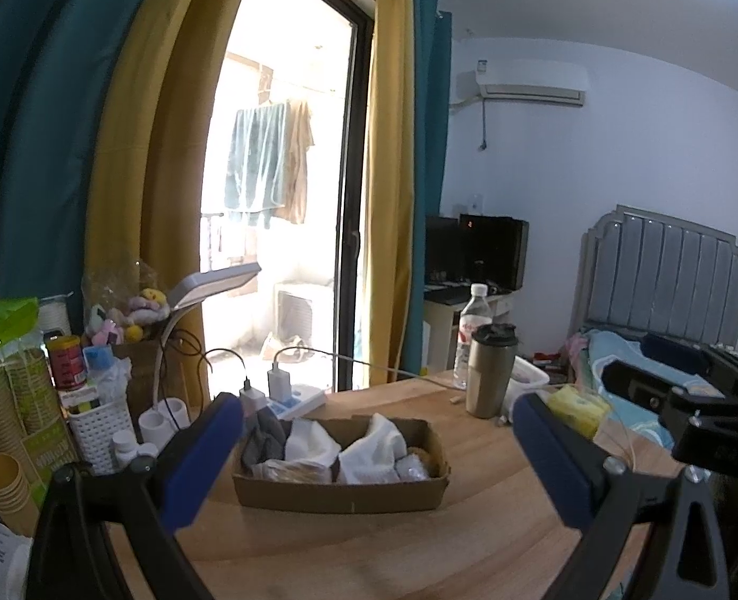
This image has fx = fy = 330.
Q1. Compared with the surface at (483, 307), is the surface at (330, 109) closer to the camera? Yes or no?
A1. no

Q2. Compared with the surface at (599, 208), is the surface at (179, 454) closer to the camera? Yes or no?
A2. yes

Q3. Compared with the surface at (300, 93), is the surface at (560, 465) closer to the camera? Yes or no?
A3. yes

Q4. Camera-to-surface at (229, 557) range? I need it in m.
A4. 0.249

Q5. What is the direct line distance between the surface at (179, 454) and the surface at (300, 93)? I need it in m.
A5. 2.048

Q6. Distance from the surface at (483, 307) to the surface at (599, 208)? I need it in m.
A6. 1.853

